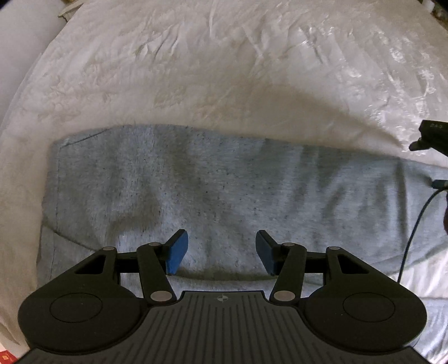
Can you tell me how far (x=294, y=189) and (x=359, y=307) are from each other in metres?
0.19

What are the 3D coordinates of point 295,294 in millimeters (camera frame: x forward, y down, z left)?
(60, 35, -24)

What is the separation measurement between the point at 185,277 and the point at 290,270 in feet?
0.53

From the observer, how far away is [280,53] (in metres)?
0.28

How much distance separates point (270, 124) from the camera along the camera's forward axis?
9.78 inches

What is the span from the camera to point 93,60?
321mm

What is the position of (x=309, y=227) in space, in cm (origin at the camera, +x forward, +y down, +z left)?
(22.0, 4.3, -9.9)

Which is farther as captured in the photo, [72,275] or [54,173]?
[54,173]

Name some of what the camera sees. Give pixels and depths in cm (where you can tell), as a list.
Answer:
- grey pants (224, 196): 23.4 cm
- white bedspread (224, 70): 27.5 cm
- thin cable (414, 229)

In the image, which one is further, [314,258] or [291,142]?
[291,142]

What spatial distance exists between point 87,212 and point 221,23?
401mm

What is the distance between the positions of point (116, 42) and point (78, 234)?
405mm

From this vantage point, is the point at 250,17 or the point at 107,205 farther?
the point at 250,17

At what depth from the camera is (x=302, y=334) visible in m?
0.04

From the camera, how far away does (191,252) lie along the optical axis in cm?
21.9

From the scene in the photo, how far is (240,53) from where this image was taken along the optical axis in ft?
0.92

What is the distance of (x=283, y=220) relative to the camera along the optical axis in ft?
0.74

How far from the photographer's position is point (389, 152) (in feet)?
0.74
